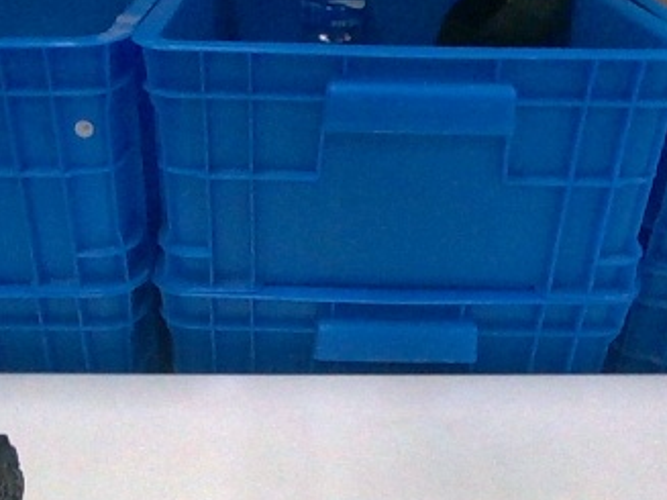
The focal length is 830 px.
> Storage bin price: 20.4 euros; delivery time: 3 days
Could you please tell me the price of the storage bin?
The storage bin costs 20.4 euros.
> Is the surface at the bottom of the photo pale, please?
Yes, it is a pale, whitish surface.
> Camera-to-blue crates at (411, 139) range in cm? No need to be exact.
48cm
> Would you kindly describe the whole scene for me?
Blue plastic containers are stacked side by side behind a plain white surface. The upper middle one is open and holds something clear and something dark, both only partly in view. A bit of a dark object also shows at the lower left edge.
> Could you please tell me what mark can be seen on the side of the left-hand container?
A small whitish round spot
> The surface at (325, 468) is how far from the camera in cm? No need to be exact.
46cm
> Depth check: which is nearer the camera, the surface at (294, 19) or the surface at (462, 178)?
the surface at (462, 178)
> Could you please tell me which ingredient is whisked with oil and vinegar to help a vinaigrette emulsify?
Mustard
